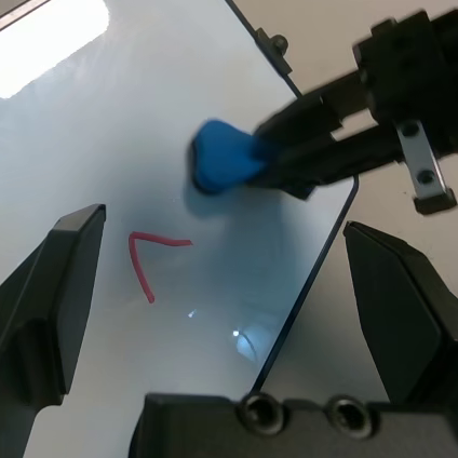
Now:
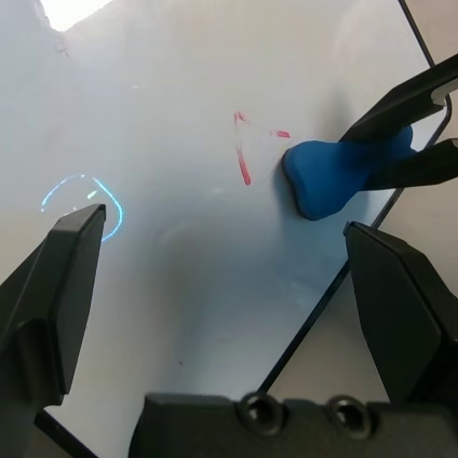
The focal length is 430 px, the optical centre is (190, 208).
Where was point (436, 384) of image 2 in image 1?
on the gripper
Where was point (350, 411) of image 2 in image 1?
on the gripper
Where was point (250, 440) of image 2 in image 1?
on the gripper
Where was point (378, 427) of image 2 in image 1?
on the gripper
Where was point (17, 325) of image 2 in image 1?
on the gripper
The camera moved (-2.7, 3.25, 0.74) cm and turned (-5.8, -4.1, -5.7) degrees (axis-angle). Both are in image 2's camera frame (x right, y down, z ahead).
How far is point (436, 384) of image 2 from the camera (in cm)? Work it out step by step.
In image 1: it moves with the camera, so can't triangulate
Estimated depth ≈ 8.4 cm
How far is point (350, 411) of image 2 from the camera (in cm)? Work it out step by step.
In image 1: it moves with the camera, so can't triangulate
Estimated depth ≈ 6.1 cm
